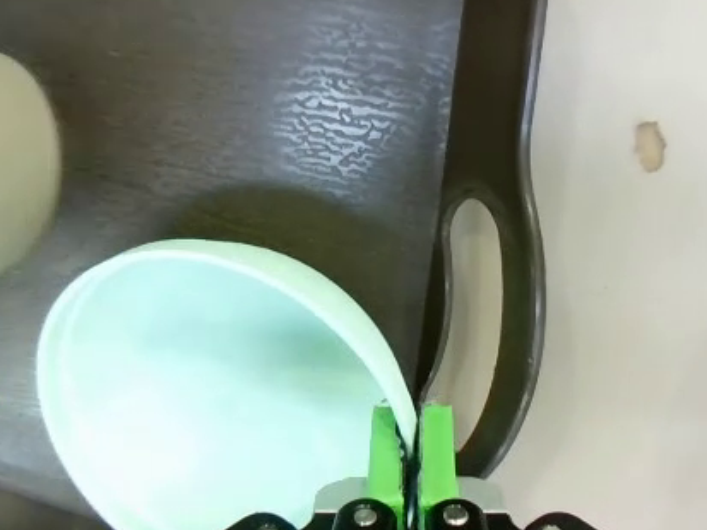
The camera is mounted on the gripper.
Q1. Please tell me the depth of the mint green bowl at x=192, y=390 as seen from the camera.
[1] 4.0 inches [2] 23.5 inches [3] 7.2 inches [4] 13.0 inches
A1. [3]

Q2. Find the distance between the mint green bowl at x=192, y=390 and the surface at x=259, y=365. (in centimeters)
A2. 2.4 centimeters

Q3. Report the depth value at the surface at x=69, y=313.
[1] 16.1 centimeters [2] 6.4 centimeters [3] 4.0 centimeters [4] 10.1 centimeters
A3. [1]

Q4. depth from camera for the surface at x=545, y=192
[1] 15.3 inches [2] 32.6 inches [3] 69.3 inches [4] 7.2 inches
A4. [4]

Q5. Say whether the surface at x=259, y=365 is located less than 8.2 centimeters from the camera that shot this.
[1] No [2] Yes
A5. [1]

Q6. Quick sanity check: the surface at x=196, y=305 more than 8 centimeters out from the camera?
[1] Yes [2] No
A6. [1]

